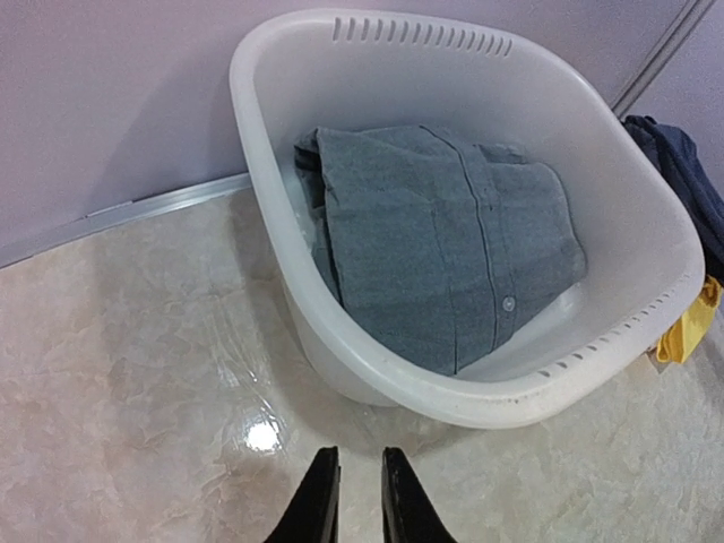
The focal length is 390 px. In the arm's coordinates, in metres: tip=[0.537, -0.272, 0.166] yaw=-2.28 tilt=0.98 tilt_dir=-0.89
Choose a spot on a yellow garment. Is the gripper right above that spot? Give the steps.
Yellow garment: at (677, 344)
Going straight down, the gripper lands at: (296, 465)
Gap right in the image ≈ 0.394 m
Gap up in the image ≈ 0.085 m
Image right, in the arm's axes = (cos(yaw), sin(yaw)) = (cos(-2.28), sin(-2.28)) = (-0.651, -0.759)
Image up, in the arm's axes = (-sin(yaw), cos(yaw)) = (0.759, -0.651)
Move = gap right × image right + gap up × image up = 0.394 × (-0.651, -0.759) + 0.085 × (0.759, -0.651) = (-0.192, -0.354) m
Goal = tip + move = (0.537, -0.272) + (-0.192, -0.354) = (0.345, -0.626) m
Length of the move = √((-0.192)² + (-0.354)²) = 0.403 m
Lined up (within 0.02 m)? 0.403 ≥ 0.02, so no
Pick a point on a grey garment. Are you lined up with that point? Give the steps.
Grey garment: at (446, 246)
Going straight down, the gripper lands at: (296, 465)
Gap right in the image ≈ 0.095 m
Gap up in the image ≈ 0.152 m
Image right, in the arm's axes = (cos(yaw), sin(yaw)) = (cos(-2.28), sin(-2.28)) = (-0.651, -0.759)
Image up, in the arm's axes = (-sin(yaw), cos(yaw)) = (0.759, -0.651)
Move = gap right × image right + gap up × image up = 0.095 × (-0.651, -0.759) + 0.152 × (0.759, -0.651) = (0.054, -0.171) m
Goal = tip + move = (0.537, -0.272) + (0.054, -0.171) = (0.591, -0.443) m
Length of the move = √(0.054² + (-0.171)²) = 0.179 m
Lined up (within 0.02 m)? 0.179 ≥ 0.02, so no
